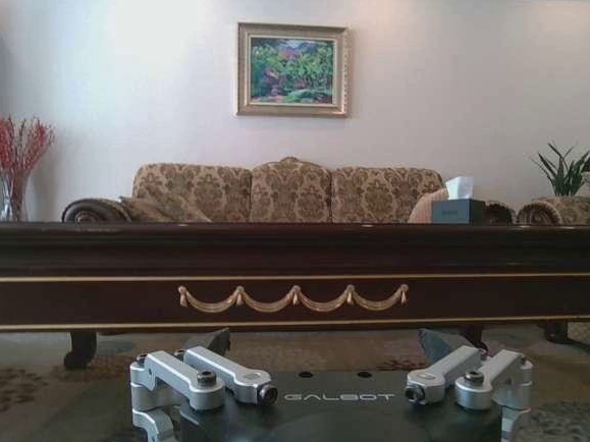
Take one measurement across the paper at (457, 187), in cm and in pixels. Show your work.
Real span ≈ 7.6 cm
Edges: (446, 187), (472, 187)
Apparent span = 472 - 446 = 26 px
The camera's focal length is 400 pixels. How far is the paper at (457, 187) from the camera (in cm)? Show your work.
Depth = focal length × real span / apparent span = 400 × 7.6 / 26 = 116.9 cm
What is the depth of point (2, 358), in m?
1.530
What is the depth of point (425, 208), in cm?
236.6
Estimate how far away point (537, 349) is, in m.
1.667
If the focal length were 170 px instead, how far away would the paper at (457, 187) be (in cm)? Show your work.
Depth = focal length × real span / apparent span = 170 × 7.6 / 26 = 49.7 cm
